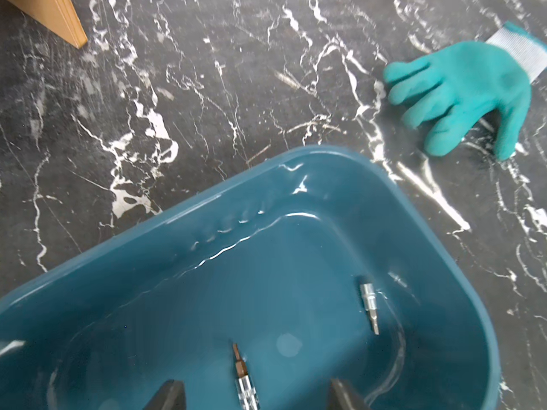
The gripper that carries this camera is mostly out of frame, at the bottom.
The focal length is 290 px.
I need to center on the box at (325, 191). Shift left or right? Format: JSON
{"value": "right"}

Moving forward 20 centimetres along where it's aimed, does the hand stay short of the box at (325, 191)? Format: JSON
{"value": false}

